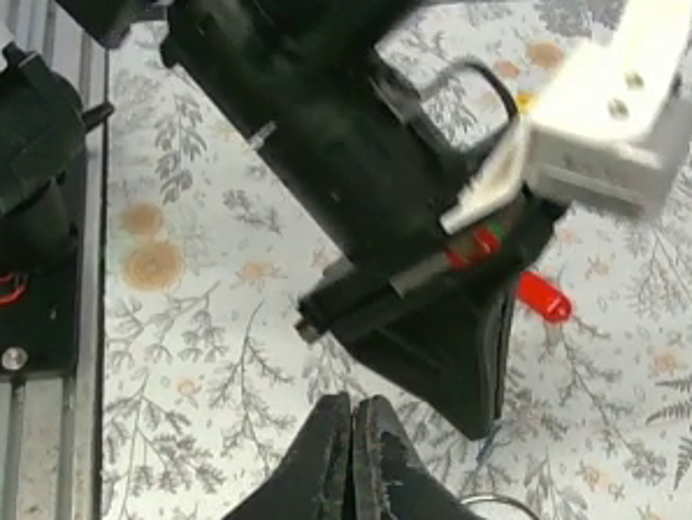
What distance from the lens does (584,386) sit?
0.55m

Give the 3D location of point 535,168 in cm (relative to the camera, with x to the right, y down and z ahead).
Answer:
(5.7, -2.8, 27.7)

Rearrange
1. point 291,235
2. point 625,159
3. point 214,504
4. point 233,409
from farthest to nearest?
point 291,235 > point 233,409 > point 214,504 > point 625,159

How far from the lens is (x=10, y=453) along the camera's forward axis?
1.682ft

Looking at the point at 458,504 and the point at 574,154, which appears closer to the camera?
the point at 458,504

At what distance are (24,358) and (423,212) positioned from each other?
32.9cm

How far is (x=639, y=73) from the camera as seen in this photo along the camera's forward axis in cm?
26.6

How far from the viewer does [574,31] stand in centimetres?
75.7

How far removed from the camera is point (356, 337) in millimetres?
356

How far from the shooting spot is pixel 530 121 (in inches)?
10.50

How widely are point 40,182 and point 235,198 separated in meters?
0.15

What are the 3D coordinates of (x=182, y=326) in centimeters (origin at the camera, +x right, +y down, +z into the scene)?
(-10.2, 4.2, 56.8)

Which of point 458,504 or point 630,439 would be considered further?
point 630,439

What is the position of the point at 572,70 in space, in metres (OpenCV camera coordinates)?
(0.068, -0.057, 0.275)

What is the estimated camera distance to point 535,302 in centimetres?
58.1

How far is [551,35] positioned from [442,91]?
11.9 cm

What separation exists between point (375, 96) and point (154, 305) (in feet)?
1.03

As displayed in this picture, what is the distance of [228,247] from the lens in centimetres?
60.7

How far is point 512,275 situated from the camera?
0.31 meters

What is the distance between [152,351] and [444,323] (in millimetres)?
267

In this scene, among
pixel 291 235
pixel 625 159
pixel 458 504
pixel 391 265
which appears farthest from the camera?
pixel 291 235

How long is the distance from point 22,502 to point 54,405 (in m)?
0.06

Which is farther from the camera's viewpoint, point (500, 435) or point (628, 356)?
point (628, 356)
